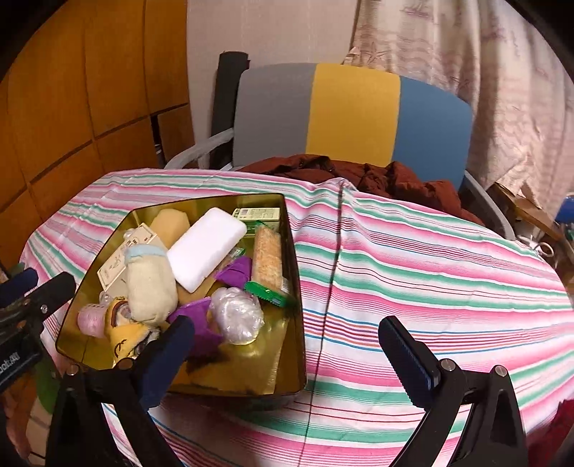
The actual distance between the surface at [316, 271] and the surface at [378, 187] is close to 54.2 centimetres.
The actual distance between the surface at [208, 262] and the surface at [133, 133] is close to 111.6 centimetres.
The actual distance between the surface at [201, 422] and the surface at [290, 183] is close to 44.7 centimetres.
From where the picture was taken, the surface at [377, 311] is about 23.7 centimetres away.
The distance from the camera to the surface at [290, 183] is 46.3 centimetres.
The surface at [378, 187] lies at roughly 67.9 centimetres from the camera.
